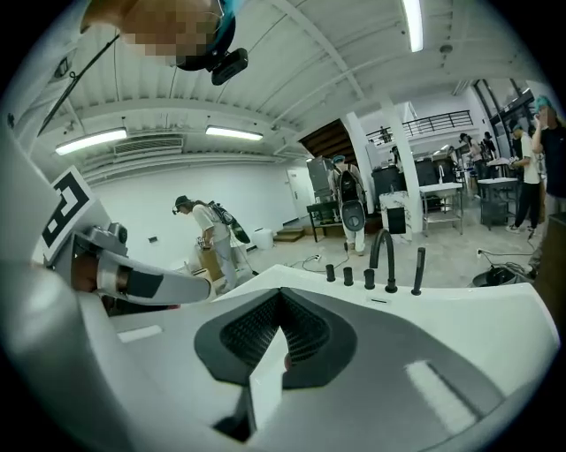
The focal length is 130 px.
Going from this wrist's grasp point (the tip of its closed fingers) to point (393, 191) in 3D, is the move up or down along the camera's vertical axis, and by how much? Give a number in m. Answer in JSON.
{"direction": "up", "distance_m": 0.646}

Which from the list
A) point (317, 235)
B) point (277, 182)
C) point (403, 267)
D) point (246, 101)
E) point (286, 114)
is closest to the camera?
point (403, 267)

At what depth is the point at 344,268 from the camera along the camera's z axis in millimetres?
584

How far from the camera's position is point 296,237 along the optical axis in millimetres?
3529

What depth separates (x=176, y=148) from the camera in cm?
201.2

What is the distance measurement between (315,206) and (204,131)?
106.22 inches

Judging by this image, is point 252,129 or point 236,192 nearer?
point 252,129

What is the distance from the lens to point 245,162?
367.7 centimetres

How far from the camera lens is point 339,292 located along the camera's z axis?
585mm

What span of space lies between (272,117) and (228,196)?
2.185 metres

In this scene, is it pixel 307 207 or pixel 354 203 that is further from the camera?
pixel 307 207

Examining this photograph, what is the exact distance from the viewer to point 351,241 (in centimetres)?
203.9

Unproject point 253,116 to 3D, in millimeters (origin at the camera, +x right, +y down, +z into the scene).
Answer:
(-508, -1964, 2029)

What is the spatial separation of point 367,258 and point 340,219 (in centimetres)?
123.9

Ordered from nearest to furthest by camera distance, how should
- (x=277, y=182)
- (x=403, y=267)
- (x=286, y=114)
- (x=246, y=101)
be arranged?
(x=403, y=267) → (x=246, y=101) → (x=286, y=114) → (x=277, y=182)

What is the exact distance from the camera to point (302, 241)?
3.343 metres

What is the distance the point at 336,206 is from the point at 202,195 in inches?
119.11

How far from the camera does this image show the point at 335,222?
2827 mm

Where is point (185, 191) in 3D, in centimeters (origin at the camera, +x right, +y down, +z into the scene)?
(-222.2, -77.9, 267.4)

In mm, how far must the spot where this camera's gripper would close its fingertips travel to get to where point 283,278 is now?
846

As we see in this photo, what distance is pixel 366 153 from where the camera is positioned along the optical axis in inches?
129.49

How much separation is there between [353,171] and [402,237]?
131.4 cm

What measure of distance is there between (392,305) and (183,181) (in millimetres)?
3779

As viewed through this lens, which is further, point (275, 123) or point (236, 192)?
point (236, 192)

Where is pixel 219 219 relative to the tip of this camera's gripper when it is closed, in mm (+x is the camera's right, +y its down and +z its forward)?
(-805, -123, 1573)

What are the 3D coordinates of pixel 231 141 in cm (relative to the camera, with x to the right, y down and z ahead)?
(-123.8, -206.0, 290.2)

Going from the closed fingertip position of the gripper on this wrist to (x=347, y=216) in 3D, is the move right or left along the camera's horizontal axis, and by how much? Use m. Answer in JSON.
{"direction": "right", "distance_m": 0.974}
